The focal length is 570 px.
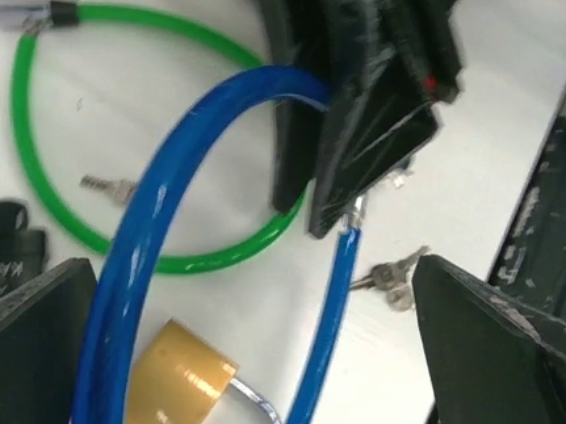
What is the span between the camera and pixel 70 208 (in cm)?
36.3

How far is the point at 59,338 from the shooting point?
12.2 centimetres

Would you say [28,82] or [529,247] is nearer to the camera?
[28,82]

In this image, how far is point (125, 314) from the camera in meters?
0.124

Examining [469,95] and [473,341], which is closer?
[473,341]

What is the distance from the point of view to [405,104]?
0.841 feet

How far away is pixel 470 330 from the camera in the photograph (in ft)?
0.368

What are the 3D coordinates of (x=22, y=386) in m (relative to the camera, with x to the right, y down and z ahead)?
(-0.048, 0.032, 0.102)

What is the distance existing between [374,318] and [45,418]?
0.937 feet

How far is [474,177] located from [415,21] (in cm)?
23.4

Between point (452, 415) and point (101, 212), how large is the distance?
291mm

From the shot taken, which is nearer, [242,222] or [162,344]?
[162,344]

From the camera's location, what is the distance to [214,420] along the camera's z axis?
33.4cm

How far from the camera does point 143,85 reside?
40.7cm

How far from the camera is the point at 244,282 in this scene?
36.8 cm

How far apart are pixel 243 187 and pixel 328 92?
0.156 m

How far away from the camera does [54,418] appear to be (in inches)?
4.68

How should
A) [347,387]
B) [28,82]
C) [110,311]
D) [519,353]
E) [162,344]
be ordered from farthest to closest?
1. [28,82]
2. [347,387]
3. [162,344]
4. [110,311]
5. [519,353]

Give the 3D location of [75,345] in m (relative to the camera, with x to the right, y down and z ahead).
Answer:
(-0.049, 0.031, 0.131)

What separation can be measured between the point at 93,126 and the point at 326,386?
0.232m

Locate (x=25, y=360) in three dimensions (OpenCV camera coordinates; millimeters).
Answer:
(-48, 27, 104)

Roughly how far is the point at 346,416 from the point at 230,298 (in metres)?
0.101

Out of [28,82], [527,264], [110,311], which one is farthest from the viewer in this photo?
[527,264]
